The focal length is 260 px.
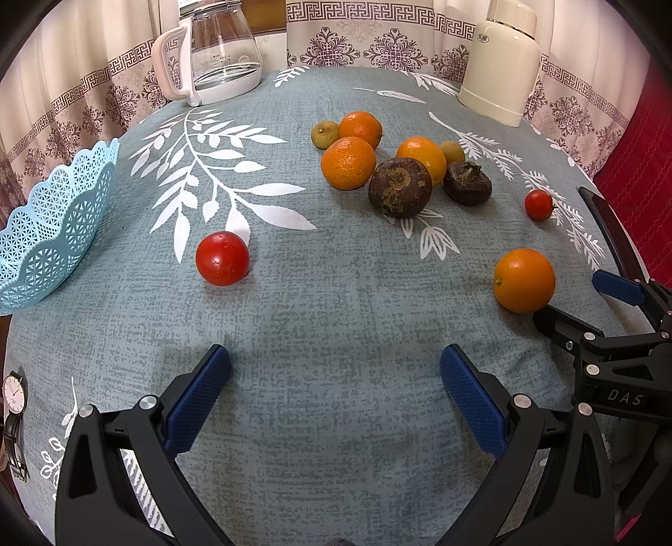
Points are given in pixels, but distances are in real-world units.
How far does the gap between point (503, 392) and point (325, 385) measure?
2.81 inches

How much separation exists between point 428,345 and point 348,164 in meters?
0.118

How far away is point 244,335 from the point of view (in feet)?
0.378

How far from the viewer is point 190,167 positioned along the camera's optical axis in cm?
20.3

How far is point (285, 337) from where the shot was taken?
0.116 meters

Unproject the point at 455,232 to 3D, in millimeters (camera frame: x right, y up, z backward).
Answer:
(81, 28, -156)

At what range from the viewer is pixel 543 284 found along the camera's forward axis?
0.103 m

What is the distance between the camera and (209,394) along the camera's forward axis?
0.084 meters

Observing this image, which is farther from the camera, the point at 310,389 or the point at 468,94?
the point at 468,94

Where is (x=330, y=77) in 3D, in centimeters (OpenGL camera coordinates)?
(-0.5, 35.0, -35.9)

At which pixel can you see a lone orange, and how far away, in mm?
(524, 280), 106 mm

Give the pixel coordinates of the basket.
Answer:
(50, 234)

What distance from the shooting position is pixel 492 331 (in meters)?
0.117

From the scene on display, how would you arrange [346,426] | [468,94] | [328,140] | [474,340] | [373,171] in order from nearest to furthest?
[346,426], [474,340], [373,171], [328,140], [468,94]

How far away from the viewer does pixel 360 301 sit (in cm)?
12.8

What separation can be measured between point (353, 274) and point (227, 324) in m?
0.070

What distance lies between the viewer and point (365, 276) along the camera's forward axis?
13.7 centimetres

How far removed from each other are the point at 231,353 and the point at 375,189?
0.126 m

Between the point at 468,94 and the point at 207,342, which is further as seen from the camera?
the point at 468,94

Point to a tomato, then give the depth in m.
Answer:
(222,257), 0.119 m
